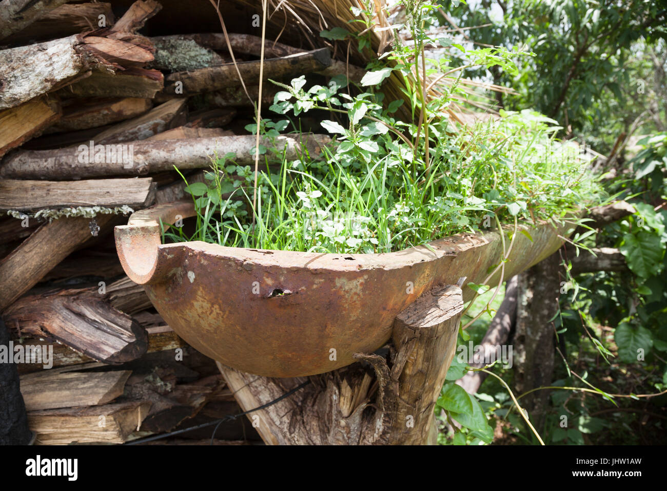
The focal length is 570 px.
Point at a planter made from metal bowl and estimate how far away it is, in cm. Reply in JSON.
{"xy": [299, 292], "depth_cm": 104.2}
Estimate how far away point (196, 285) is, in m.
1.081
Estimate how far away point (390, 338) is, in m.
1.208
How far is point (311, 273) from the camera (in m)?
1.038
